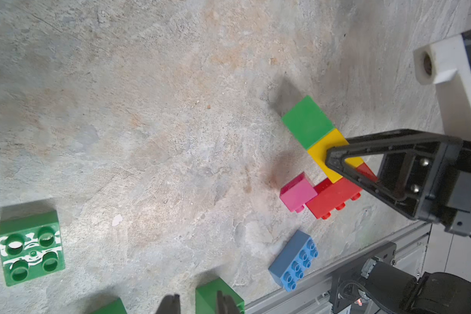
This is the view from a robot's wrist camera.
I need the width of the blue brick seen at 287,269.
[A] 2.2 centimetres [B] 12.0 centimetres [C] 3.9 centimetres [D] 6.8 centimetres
C
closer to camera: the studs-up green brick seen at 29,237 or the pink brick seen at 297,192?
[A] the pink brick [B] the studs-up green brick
B
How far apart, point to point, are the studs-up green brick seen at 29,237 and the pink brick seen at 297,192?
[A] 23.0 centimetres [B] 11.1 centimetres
A
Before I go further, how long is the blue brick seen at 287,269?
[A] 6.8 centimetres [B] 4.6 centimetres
A
